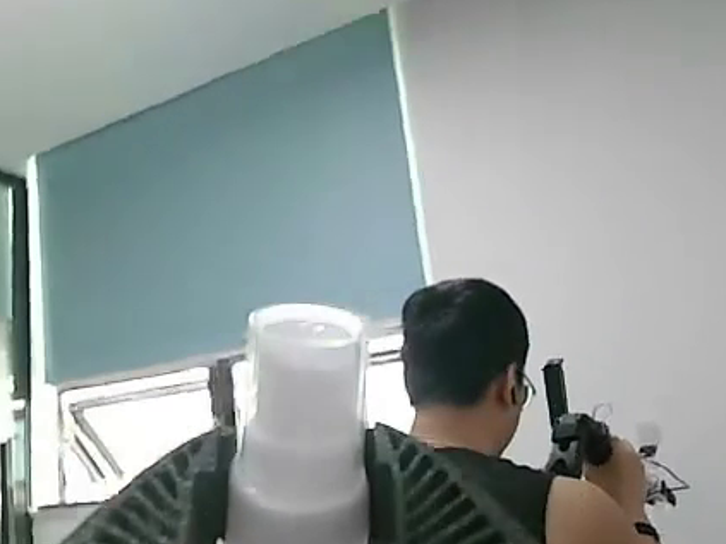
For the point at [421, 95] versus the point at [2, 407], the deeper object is the point at [2, 407].
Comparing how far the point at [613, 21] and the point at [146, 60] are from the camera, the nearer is the point at [613, 21].
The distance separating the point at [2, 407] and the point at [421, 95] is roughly 6.4 ft.
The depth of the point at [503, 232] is 7.2 ft.
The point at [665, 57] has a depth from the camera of 6.7 ft.
